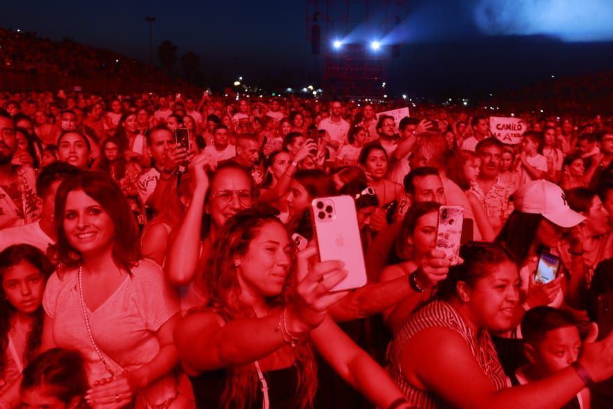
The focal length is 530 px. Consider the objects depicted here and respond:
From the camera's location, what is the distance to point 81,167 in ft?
16.7

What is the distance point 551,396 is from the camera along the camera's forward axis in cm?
182

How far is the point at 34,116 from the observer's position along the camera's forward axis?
12405 millimetres

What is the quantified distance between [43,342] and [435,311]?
199 centimetres

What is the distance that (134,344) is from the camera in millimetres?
2632

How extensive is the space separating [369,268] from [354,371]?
1.67 meters

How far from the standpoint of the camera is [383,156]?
544 centimetres

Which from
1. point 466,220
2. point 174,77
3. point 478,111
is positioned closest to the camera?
point 466,220

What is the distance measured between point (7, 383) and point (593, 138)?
10547 mm

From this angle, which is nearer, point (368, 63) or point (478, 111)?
point (478, 111)

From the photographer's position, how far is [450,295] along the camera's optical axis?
2.26 metres

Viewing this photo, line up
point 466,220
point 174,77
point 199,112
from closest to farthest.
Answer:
point 466,220
point 199,112
point 174,77

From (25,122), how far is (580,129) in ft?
54.4

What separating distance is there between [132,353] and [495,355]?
1.74 metres

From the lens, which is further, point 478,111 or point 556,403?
point 478,111

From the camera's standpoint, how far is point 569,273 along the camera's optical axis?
3.59 m

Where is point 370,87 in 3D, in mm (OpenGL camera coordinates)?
(4773, 8630, -38699)

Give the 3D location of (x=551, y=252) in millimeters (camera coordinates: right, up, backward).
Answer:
(1552, -306, -3292)

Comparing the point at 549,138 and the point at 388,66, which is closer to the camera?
the point at 549,138

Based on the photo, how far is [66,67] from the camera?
32.8 m

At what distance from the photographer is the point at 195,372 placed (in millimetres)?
2028

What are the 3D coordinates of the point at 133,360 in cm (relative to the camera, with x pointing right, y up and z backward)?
(-84, -75, -265)

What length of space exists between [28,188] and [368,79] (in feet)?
115
